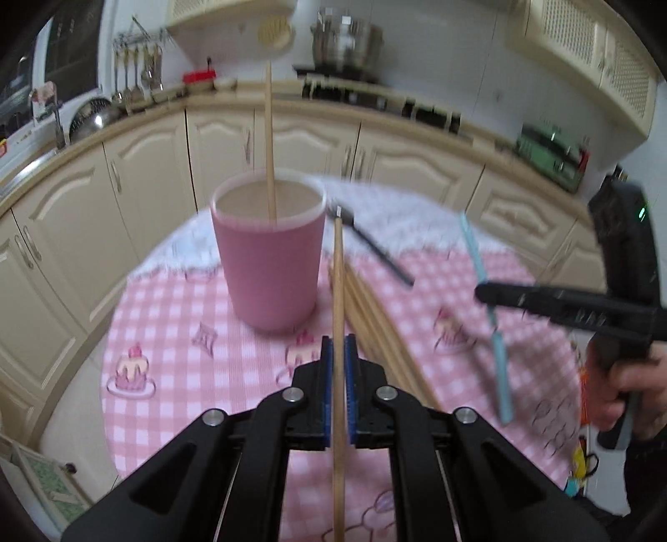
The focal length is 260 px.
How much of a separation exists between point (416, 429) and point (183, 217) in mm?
1406

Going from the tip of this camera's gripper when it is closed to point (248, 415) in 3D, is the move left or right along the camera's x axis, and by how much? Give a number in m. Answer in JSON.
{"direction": "left", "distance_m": 0.029}

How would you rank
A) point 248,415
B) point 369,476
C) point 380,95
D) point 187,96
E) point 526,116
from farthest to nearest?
1. point 187,96
2. point 526,116
3. point 380,95
4. point 369,476
5. point 248,415

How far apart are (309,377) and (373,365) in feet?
0.089

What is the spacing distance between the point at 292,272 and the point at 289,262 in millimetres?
10

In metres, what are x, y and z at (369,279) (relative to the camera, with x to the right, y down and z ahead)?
(0.036, 0.001, 0.276)

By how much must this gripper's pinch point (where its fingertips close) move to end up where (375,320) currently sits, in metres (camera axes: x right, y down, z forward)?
(0.037, 0.004, 0.103)

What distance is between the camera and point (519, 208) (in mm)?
663

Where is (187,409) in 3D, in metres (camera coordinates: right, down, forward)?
(-0.112, 0.099, 0.152)

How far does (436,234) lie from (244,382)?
1.037 ft

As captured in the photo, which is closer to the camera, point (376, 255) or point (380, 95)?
point (376, 255)

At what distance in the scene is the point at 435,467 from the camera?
4.8 centimetres

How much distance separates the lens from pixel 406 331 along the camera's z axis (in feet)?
0.772

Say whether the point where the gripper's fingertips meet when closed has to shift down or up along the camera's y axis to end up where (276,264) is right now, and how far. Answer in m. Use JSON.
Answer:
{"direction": "up", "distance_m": 0.044}

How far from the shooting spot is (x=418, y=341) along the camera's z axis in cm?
22.8

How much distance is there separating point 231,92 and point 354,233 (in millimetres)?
1318

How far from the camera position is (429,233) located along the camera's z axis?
350 mm

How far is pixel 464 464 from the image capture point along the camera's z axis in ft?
0.165

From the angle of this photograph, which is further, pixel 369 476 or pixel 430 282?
pixel 430 282

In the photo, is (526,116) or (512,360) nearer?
(512,360)

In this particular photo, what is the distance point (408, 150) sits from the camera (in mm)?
700

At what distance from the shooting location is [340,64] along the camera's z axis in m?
0.740

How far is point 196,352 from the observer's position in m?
0.187

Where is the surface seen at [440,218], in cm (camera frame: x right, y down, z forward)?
(17.3, -10.0, 39.4)

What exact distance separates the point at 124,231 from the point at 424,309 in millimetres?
1147

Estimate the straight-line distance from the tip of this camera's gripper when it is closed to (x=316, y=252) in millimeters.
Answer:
77

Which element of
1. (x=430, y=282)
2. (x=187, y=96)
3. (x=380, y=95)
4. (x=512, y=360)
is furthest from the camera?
(x=187, y=96)
